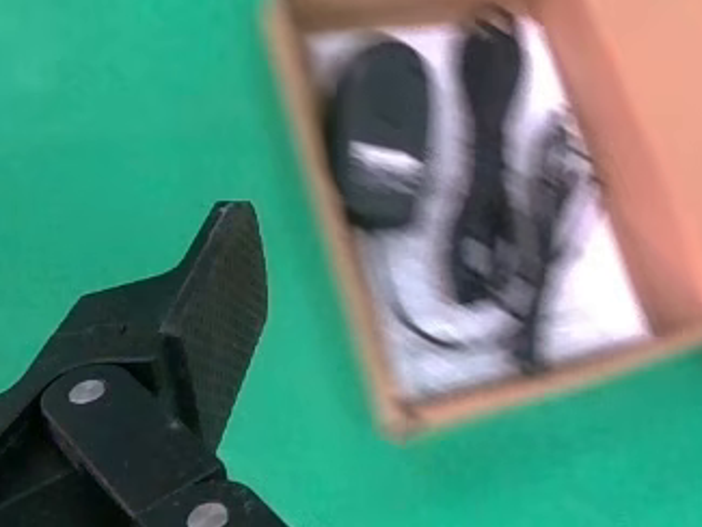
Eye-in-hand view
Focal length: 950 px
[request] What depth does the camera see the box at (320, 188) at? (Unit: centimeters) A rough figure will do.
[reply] Estimated at 50 centimeters.
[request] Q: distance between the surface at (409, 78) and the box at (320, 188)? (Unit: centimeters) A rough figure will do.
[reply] approx 8 centimeters
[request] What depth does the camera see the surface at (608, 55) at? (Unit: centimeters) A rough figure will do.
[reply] 52 centimeters or so.
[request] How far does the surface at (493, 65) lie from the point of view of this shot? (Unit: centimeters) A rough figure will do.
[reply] Approximately 55 centimeters.
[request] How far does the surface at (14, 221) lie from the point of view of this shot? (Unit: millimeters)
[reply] It's about 467 millimeters away.
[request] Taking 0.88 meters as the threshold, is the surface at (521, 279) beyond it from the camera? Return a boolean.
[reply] false
